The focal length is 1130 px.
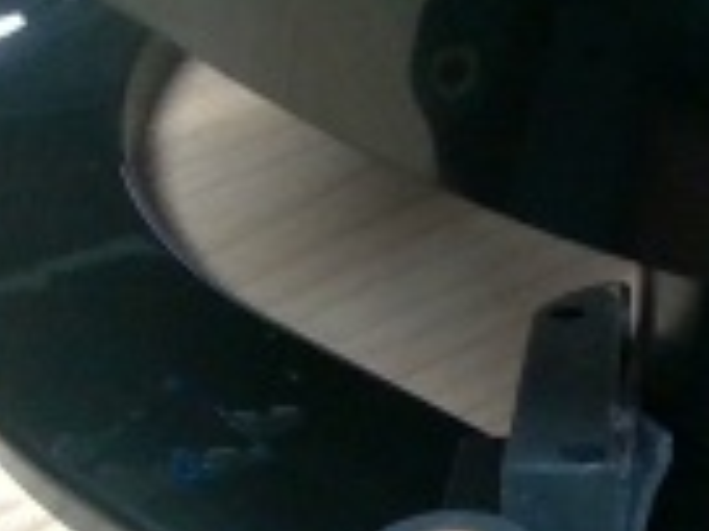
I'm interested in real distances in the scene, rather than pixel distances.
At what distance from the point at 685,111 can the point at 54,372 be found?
0.446 feet

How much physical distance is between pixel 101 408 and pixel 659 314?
4.10 inches

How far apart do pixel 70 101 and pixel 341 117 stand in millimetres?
171

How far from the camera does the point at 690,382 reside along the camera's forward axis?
3.05 inches

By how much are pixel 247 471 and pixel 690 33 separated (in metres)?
0.107

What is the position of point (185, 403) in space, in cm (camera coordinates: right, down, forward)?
(-2.2, 1.9, 16.4)

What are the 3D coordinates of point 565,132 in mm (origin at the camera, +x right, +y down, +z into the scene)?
(11, -7, 57)

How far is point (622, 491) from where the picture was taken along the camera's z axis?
0.245 feet

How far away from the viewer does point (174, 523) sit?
14.0 cm

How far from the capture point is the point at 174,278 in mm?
185

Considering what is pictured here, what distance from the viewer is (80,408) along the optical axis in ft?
0.545

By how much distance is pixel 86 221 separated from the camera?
19.9 centimetres

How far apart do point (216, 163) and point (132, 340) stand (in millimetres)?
63

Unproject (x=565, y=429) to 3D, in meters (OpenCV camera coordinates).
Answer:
(0.015, 0.012, 0.080)

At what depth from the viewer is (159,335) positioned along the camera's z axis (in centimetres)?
17.7

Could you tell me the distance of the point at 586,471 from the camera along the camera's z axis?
7.5 cm

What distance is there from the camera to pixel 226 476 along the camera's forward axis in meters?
0.148
